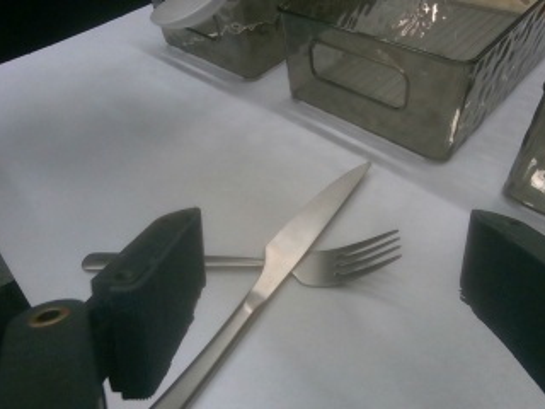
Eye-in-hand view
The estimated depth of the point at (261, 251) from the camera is 22.7 cm.
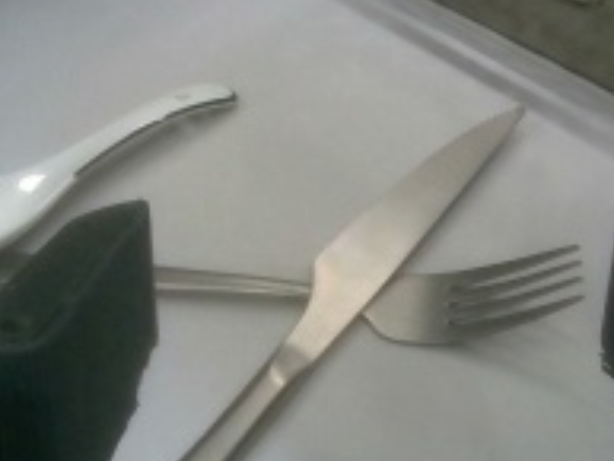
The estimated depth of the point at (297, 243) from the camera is 22.7 cm.
